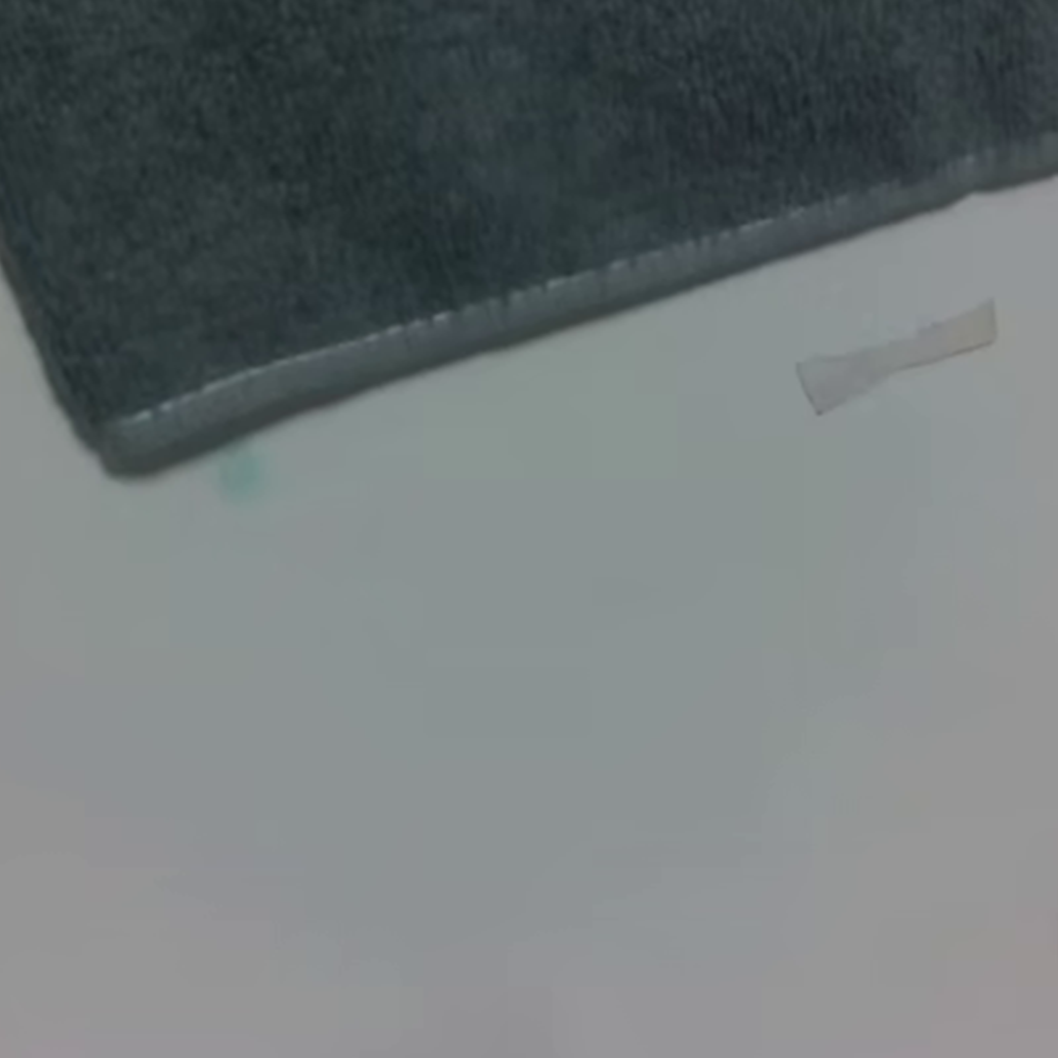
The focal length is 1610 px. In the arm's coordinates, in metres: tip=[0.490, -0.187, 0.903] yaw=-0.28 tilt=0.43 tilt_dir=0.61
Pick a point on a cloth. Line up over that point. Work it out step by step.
Cloth: pixel (337, 93)
Where the gripper would land: (156, 561)
Error right in the picture ≈ 0.027 m
Error up in the picture ≈ 0.075 m
Picture right, in the arm's axes = (cos(yaw), sin(yaw)) = (cos(-0.28), sin(-0.28)) = (0.961, -0.276)
Picture up, in the arm's axes = (-sin(yaw), cos(yaw)) = (0.276, 0.961)
Move = error right × picture right + error up × picture up = 0.027 × (0.961, -0.276) + 0.075 × (0.276, 0.961) = (0.047, 0.065) m
New position = tip + move = (0.490, -0.187) + (0.047, 0.065) = (0.537, -0.122) m
Distance to move = √(0.047² + 0.065²) = 0.080 m
Lined up before moving (within 0.02 m)? 0.080 ≥ 0.02, so no
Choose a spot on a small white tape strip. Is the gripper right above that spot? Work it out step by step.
Small white tape strip: pixel (831, 382)
Where the gripper would land: (156, 561)
Error right in the picture ≈ 0.123 m
Error up in the picture ≈ 0.029 m
Picture right, in the arm's axes = (cos(yaw), sin(yaw)) = (cos(-0.28), sin(-0.28)) = (0.961, -0.276)
Picture up, in the arm's axes = (-sin(yaw), cos(yaw)) = (0.276, 0.961)
Move = error right × picture right + error up × picture up = 0.123 × (0.961, -0.276) + 0.029 × (0.276, 0.961) = (0.126, -0.006) m
New position = tip + move = (0.490, -0.187) + (0.126, -0.006) = (0.616, -0.193) m
Distance to move = √(0.126² + (-0.006)²) = 0.126 m
Lined up (within 0.02 m)? 0.126 ≥ 0.02, so no
